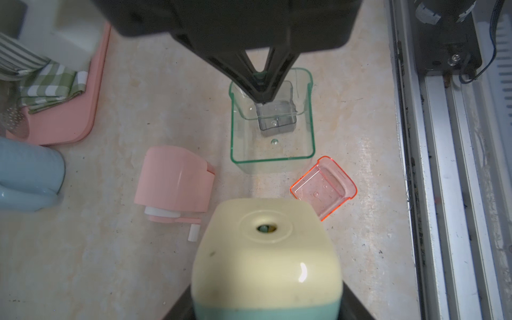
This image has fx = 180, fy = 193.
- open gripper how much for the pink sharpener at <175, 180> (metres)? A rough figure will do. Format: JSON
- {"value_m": 0.08}
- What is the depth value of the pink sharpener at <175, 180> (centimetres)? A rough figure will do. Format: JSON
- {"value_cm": 18}
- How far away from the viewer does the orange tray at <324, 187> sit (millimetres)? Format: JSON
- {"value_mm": 228}
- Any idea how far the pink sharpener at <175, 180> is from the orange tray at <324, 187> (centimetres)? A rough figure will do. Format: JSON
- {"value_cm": 17}
